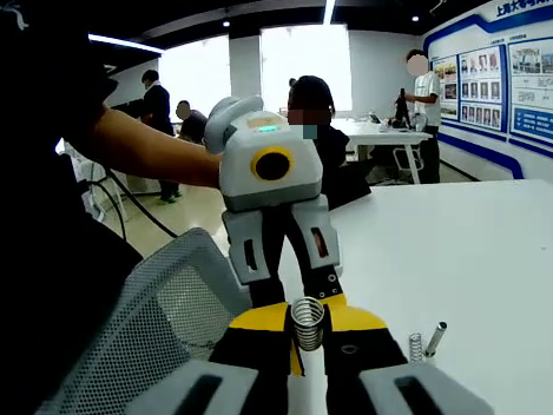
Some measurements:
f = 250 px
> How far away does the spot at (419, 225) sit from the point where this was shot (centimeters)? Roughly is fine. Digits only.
52
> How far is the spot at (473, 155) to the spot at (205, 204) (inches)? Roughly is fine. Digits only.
145
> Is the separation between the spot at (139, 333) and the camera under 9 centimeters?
no
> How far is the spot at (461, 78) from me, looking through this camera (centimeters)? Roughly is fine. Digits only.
252
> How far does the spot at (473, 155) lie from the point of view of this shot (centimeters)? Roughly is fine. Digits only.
262
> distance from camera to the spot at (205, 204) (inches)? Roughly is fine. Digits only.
118
